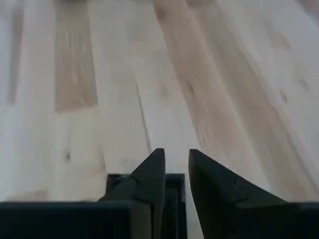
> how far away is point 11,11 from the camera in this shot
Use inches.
12 inches.
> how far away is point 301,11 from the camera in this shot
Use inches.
10 inches.
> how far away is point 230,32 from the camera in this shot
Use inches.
10 inches.
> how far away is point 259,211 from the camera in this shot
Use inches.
2 inches.
